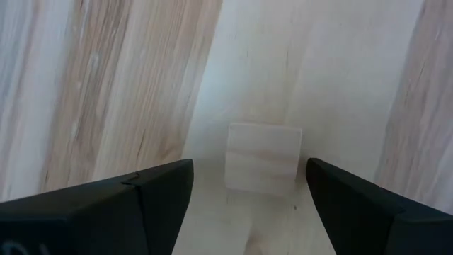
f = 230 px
Report the depth value at the small pale wood block.
(A) 54 mm
(B) 14 mm
(C) 106 mm
(D) 27 mm
(C) 106 mm

Width of the small pale wood block please.
(A) 17 mm
(B) 8 mm
(C) 33 mm
(D) 4 mm
(C) 33 mm

